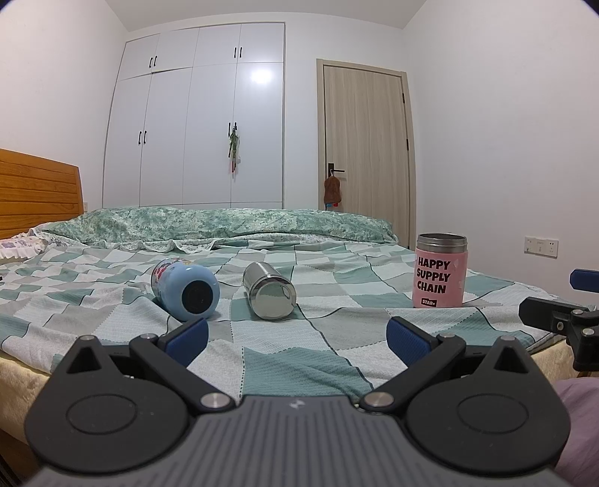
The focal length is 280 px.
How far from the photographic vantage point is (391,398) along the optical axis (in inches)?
2.39

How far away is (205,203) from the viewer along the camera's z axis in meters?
2.225

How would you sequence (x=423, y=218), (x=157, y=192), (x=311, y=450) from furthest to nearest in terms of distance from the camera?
(x=423, y=218) → (x=157, y=192) → (x=311, y=450)

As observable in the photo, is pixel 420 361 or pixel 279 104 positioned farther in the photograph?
pixel 279 104

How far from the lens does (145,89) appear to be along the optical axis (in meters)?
2.030

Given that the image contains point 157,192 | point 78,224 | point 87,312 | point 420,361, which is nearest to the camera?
point 420,361

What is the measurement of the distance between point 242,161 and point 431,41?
2.048 m

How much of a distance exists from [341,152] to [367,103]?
22.60 inches

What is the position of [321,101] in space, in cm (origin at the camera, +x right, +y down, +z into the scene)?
(20.1, -131.2, 222.9)

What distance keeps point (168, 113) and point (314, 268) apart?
224.5cm

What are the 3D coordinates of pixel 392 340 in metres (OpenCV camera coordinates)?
(0.048, 0.046, 0.131)

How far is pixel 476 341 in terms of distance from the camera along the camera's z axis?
24.6cm

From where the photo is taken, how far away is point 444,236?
0.384m

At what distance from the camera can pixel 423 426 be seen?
47 millimetres

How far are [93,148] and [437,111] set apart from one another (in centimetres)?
299.4

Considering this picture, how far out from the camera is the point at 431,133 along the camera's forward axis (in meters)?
2.092

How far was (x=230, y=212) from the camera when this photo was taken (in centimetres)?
121.3

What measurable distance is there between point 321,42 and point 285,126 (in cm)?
100.4

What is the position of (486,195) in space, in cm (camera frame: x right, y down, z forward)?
(124.2, -36.0, 152.6)

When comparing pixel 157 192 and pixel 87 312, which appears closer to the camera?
pixel 87 312

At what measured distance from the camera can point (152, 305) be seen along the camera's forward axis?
32.9cm

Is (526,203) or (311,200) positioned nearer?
(526,203)

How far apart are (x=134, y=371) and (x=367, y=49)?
3035 mm
